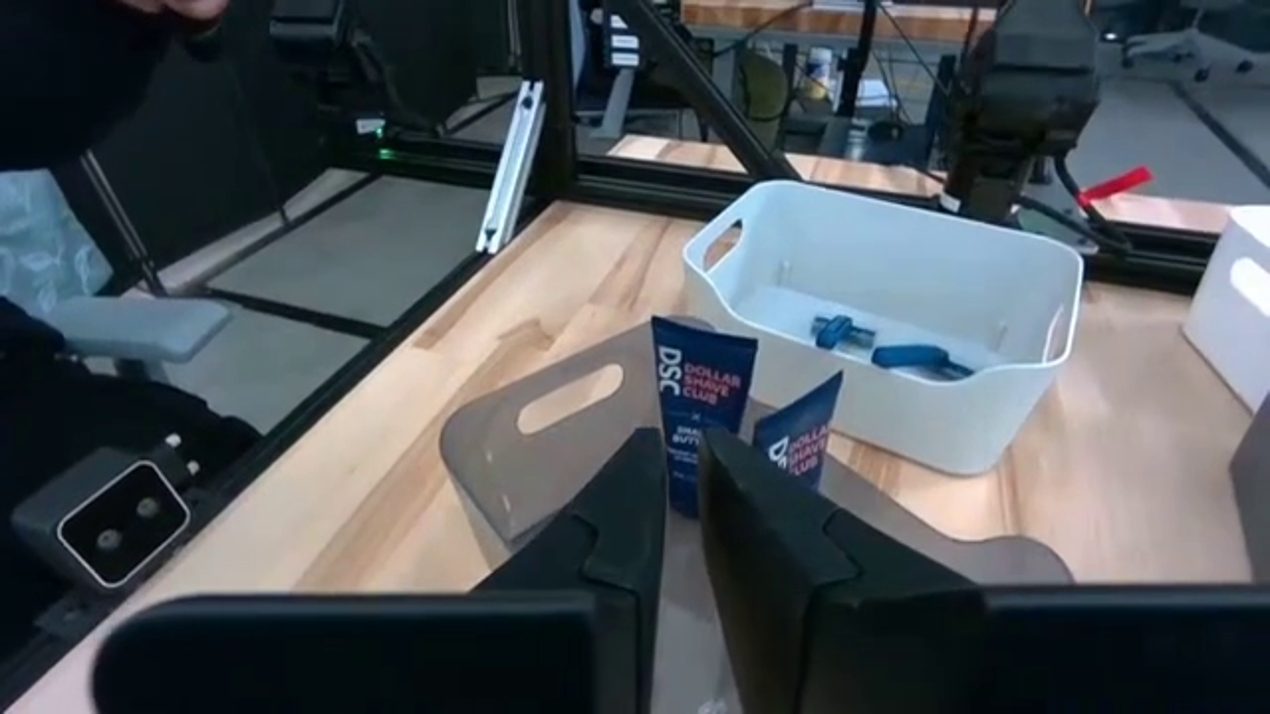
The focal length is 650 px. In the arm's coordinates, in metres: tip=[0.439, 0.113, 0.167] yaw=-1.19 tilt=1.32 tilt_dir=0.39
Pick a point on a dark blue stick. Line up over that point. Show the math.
Dark blue stick: at (699, 403)
Where the gripper would land: below the image
Error right in the image: about 0.013 m
Error up in the image: about 0.135 m
Image right, in the arm's axes = (cos(yaw), sin(yaw)) = (cos(-1.19), sin(-1.19)) = (0.372, -0.928)
Image up, in the arm's axes = (-sin(yaw), cos(yaw)) = (0.928, 0.372)
Move = error right * image right + error up * image up = 0.013 * (0.372, -0.928) + 0.135 * (0.928, 0.372) = (0.130, 0.038) m
New position = tip + move = (0.439, 0.113) + (0.130, 0.038) = (0.569, 0.151) m
Length of the move = sqrt(0.130^2 + 0.038^2) = 0.135 m
Lined up before the move (within 0.02 m)? 0.135 >= 0.02, so no
